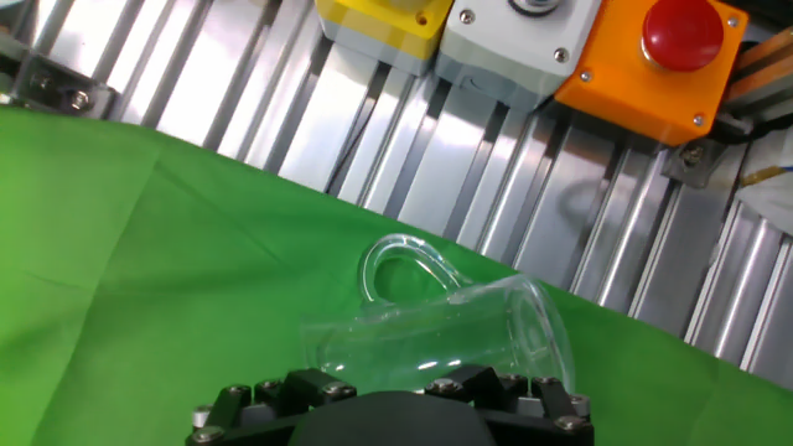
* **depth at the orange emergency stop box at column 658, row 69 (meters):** 0.292
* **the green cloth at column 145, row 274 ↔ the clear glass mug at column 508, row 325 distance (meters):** 0.217
